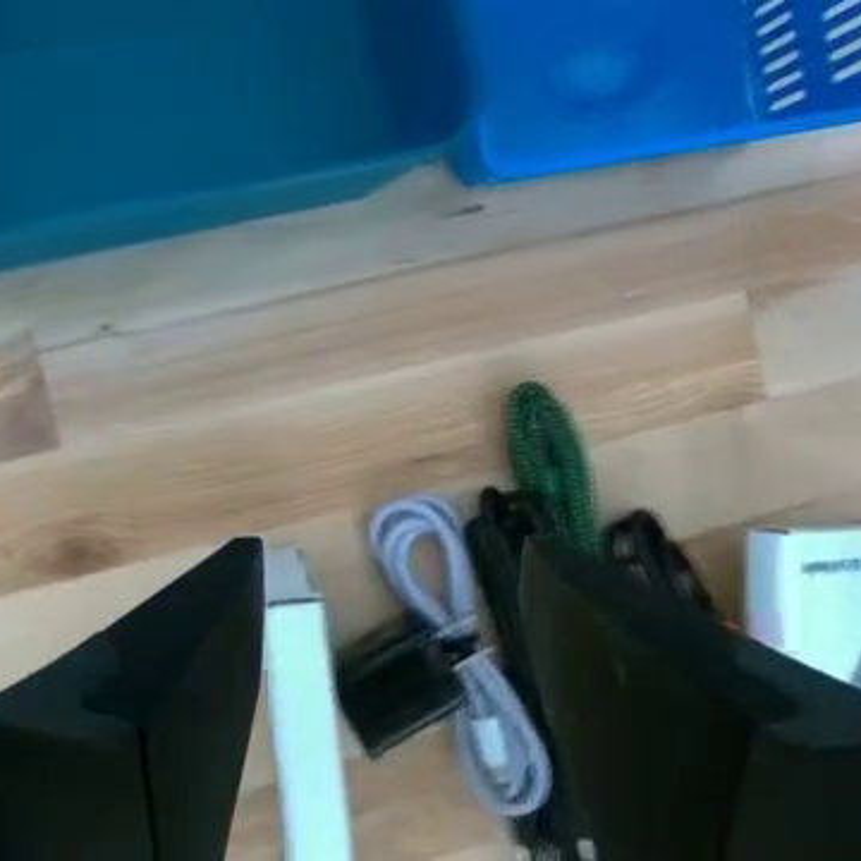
hand-frame displacement to the white bar at (302, 680): Left 1.7 cm, then down 6.4 cm, then forward 6.0 cm.
tool tip to the white box at (833, 608) along axis: 13.8 cm.
left/right shift for the white box at (833, 608): Right 16.6 cm.
